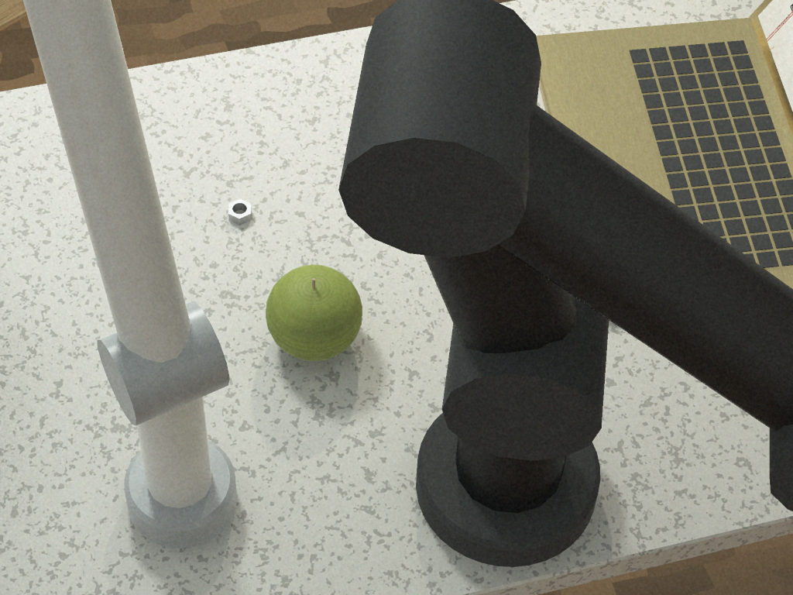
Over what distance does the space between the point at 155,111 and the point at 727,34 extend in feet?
1.784

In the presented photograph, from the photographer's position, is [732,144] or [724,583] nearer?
[732,144]

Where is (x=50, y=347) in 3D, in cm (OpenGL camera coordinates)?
(-28.6, -4.1, -145.8)

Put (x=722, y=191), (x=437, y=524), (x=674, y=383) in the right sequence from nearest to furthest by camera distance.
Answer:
(x=437, y=524), (x=674, y=383), (x=722, y=191)

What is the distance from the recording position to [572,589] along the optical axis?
7.222 ft

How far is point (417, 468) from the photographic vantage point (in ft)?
4.482

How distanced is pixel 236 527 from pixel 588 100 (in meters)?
0.532

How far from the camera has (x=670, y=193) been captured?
155.9 cm

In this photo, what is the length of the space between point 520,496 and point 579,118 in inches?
16.89

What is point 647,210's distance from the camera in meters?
1.073

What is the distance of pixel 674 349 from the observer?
1.110 meters

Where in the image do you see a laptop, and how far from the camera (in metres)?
(691,118), 1.610 metres

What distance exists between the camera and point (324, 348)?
55.75 inches

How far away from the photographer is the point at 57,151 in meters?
1.581

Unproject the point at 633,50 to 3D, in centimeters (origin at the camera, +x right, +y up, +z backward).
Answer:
(22.3, 23.2, -165.7)

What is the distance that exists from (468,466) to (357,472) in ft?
0.373

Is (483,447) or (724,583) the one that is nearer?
(483,447)

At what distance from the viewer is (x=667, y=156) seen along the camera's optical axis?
1.584 meters
